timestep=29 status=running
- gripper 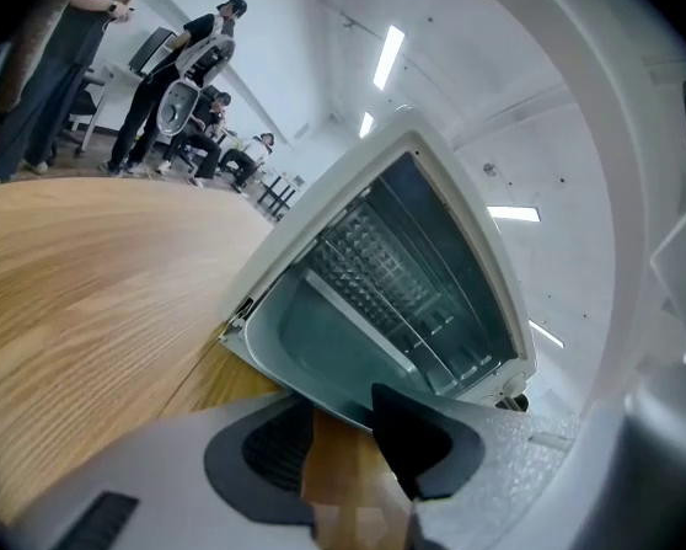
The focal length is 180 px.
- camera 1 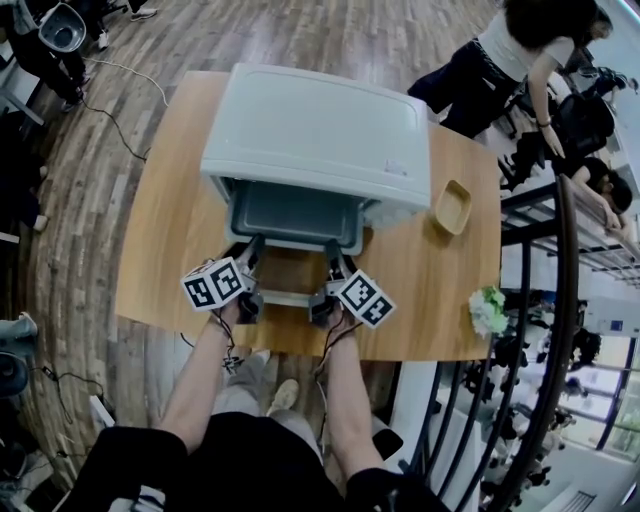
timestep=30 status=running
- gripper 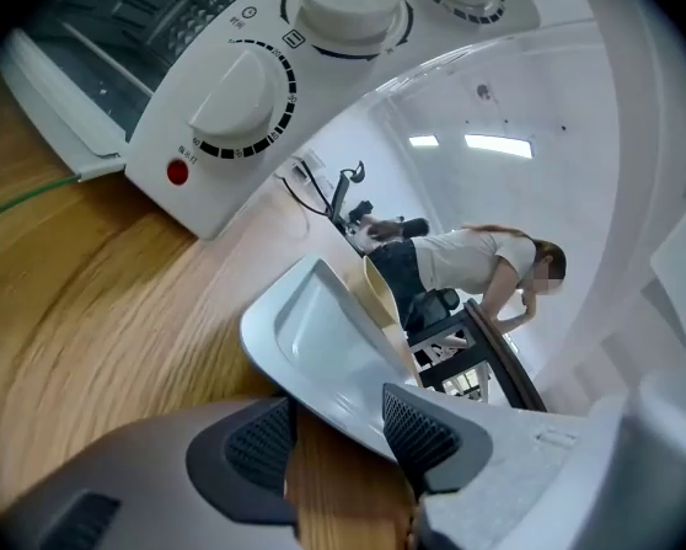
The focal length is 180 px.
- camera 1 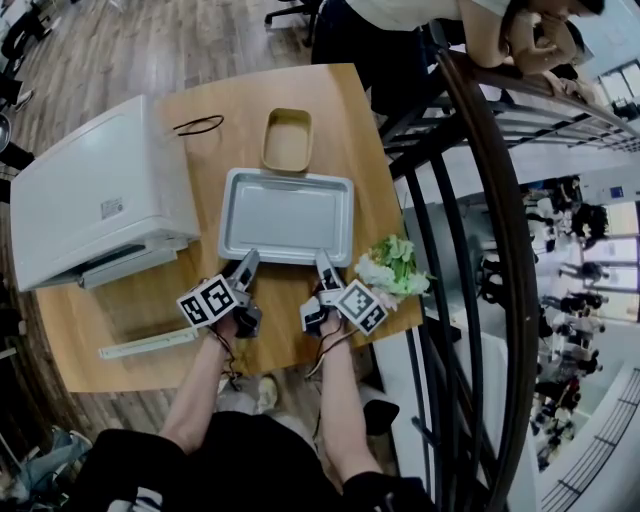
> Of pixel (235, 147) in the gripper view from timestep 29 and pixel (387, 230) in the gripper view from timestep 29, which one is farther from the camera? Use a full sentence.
When pixel (387, 230) in the gripper view from timestep 29 and pixel (235, 147) in the gripper view from timestep 29 are compared by camera distance, the farther is pixel (235, 147) in the gripper view from timestep 29.
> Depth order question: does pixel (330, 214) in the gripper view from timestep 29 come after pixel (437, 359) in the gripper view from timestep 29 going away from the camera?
No.
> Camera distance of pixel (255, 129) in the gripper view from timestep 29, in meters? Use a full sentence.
The depth at pixel (255, 129) in the gripper view from timestep 29 is 2.932m.
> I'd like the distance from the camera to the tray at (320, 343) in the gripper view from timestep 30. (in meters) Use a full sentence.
The camera is separated from the tray at (320, 343) in the gripper view from timestep 30 by 0.143m.
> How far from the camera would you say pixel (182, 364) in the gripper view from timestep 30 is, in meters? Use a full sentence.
The distance between the lens and pixel (182, 364) in the gripper view from timestep 30 is 0.067m.
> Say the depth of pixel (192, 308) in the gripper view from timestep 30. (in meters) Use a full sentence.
The camera sees pixel (192, 308) in the gripper view from timestep 30 at a depth of 0.089m.
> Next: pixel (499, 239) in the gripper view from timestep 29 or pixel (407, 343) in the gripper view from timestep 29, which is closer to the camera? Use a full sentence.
Comparing how far pixel (499, 239) in the gripper view from timestep 29 and pixel (407, 343) in the gripper view from timestep 29 are from the camera, the nearer is pixel (499, 239) in the gripper view from timestep 29.
